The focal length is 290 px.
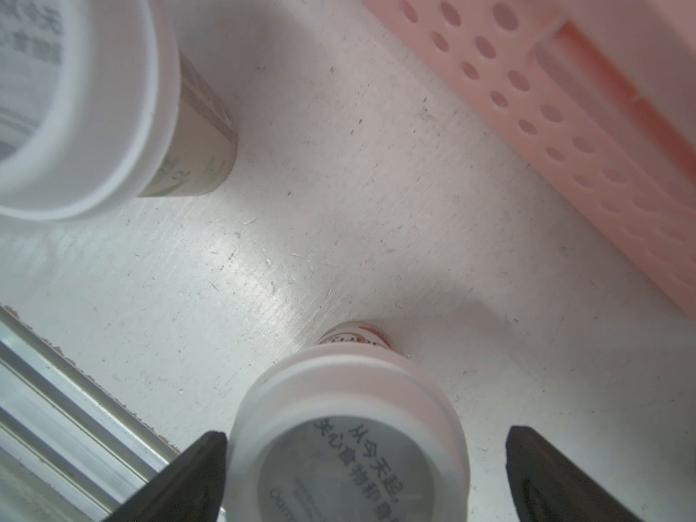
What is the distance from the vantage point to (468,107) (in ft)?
0.444

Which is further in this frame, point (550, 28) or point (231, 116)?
point (231, 116)

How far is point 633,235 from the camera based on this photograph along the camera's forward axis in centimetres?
11.8

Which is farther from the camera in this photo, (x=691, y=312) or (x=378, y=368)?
(x=691, y=312)

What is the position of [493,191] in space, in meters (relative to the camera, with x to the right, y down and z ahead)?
(0.069, -0.031, 0.141)

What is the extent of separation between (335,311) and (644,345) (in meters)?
0.161

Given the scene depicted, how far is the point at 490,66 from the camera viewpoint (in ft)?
0.320

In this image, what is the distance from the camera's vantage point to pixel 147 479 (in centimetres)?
15.7

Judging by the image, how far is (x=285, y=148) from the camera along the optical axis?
138mm

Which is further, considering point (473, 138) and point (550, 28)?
point (473, 138)

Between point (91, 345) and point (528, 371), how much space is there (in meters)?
0.228

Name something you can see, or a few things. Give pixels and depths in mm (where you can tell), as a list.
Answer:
- yogurt tub (345, 456)
- basket (587, 112): 83 mm
- worktop (361, 203): 142 mm

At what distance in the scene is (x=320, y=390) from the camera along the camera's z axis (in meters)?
0.071

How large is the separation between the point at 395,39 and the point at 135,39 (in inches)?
4.24

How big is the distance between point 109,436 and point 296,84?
0.644 feet

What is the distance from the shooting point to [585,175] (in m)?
0.108

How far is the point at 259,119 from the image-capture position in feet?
0.448

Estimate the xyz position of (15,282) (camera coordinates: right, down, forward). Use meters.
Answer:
(-0.168, 0.010, 0.145)
